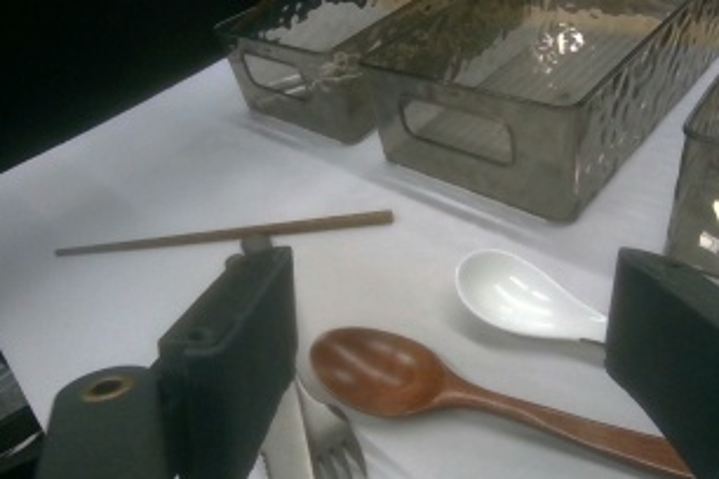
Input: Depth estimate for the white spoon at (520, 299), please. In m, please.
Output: 0.25 m
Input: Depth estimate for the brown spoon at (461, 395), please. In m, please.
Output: 0.22 m
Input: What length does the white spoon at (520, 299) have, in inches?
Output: 3 in
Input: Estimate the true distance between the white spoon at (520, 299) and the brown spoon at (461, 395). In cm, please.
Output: 6 cm
